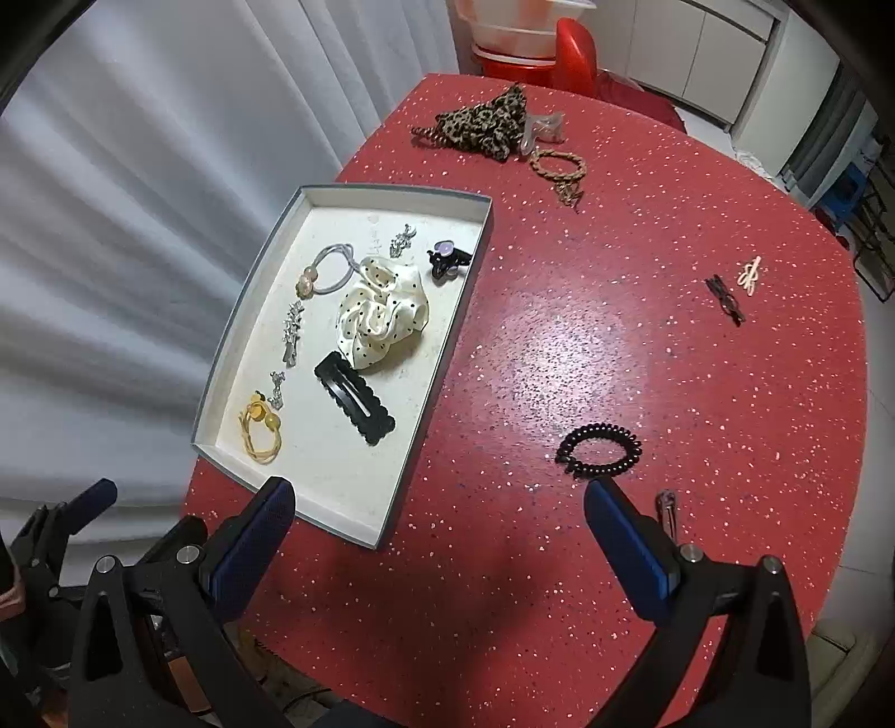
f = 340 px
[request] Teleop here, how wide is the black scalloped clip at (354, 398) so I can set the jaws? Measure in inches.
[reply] Width-wise, the black scalloped clip at (354, 398) comes in at 1.1 in.
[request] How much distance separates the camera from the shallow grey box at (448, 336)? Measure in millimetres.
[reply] The depth of the shallow grey box at (448, 336) is 243 mm.
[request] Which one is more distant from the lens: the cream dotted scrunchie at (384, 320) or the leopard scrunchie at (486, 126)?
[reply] Checking the cream dotted scrunchie at (384, 320) against the leopard scrunchie at (486, 126), the farther from the camera turns out to be the leopard scrunchie.
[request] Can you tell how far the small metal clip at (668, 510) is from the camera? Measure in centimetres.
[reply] Looking through the camera, the small metal clip at (668, 510) is about 21.9 cm away.
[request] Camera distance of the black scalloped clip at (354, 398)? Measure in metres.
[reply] Relative to the camera, the black scalloped clip at (354, 398) sits at a depth of 0.268 m.
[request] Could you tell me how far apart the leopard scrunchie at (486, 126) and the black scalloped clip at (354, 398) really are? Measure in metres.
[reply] As the crow flies, the leopard scrunchie at (486, 126) to the black scalloped clip at (354, 398) is 0.297 m.
